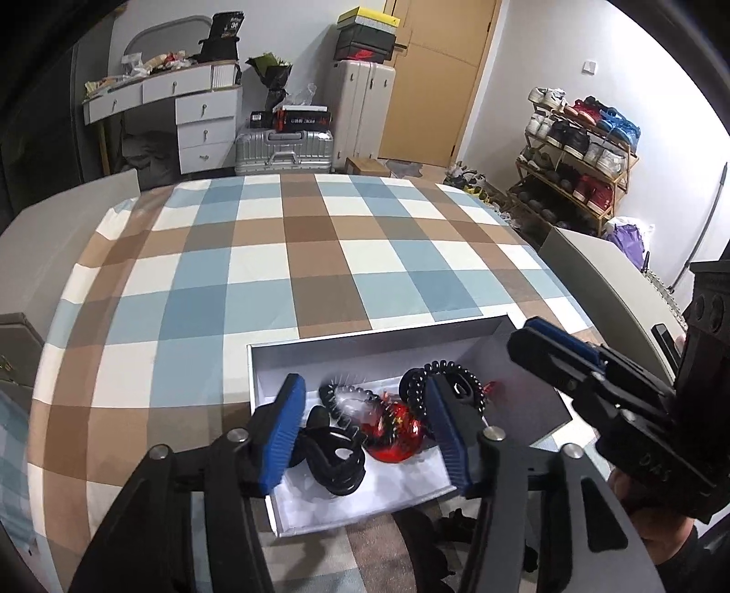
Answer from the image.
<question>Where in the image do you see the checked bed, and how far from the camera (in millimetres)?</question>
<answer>(282, 255), 292 millimetres</answer>
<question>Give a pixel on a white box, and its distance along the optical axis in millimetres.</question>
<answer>(319, 360), 163 millimetres</answer>
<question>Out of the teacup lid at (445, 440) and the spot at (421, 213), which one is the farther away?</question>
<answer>Not found</answer>
